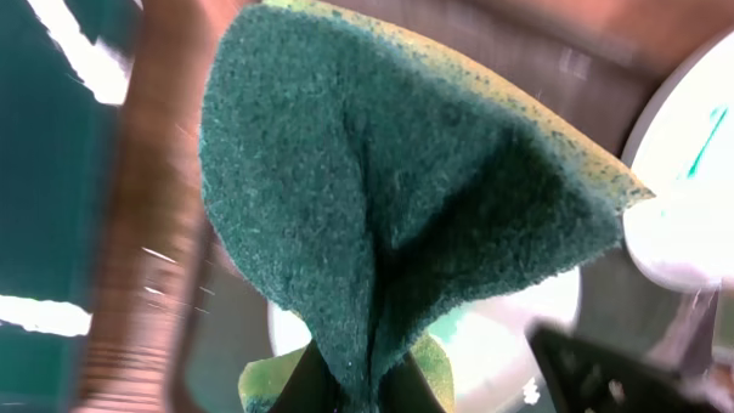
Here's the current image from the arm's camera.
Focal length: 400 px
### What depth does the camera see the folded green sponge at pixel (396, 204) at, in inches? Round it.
That's 3in.

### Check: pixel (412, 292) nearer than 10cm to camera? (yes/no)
Yes.

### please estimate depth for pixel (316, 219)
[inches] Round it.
Looks like 3in.

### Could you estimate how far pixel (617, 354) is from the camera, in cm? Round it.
That's 22cm.

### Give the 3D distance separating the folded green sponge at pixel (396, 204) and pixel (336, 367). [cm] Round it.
Around 3cm.

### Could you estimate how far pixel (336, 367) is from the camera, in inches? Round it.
Looks like 3in.

